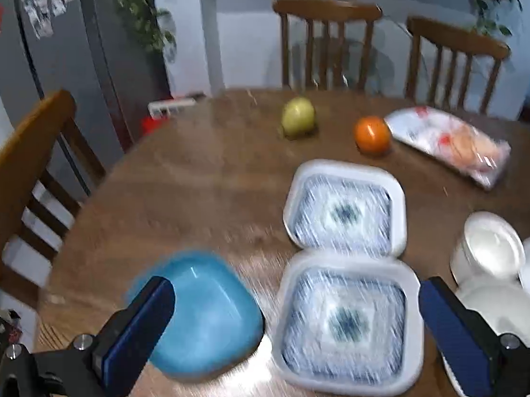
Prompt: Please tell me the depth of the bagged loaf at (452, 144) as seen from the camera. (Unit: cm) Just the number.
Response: 43.4

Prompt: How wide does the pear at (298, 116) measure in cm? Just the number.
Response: 6.1

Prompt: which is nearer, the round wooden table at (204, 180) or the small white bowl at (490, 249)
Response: small white bowl

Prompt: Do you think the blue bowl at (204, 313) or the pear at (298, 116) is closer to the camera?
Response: blue bowl

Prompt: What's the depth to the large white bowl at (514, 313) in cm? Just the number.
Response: 23.9

